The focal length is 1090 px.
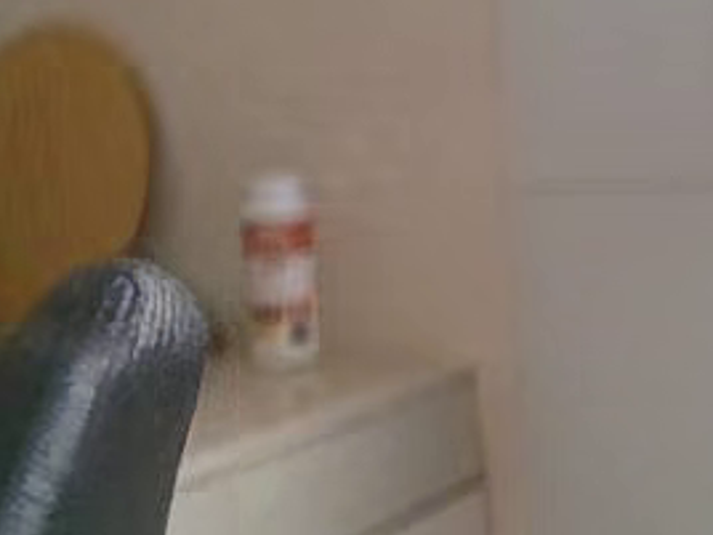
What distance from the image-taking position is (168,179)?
0.870 meters

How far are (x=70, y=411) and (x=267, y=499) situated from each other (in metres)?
0.509

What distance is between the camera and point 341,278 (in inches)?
31.38

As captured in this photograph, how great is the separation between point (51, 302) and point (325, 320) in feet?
2.353

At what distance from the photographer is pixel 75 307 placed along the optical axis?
88 millimetres

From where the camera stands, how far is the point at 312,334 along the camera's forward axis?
2.503ft

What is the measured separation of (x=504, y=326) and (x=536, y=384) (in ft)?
0.144

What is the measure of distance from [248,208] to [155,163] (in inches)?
5.94

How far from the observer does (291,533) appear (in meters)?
0.584

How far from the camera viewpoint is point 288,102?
80.3 centimetres

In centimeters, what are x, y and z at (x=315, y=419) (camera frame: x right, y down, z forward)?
(-2.2, 8.5, 61.4)

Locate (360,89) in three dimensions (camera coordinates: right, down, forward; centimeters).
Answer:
(0.3, -12.8, 77.4)

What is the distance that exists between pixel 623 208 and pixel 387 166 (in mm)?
189

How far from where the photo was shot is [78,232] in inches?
34.38

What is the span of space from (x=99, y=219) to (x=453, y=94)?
310 millimetres

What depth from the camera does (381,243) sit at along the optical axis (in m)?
0.776

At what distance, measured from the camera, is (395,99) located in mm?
762

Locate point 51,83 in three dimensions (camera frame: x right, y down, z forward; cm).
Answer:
(-25.3, -15.3, 90.8)
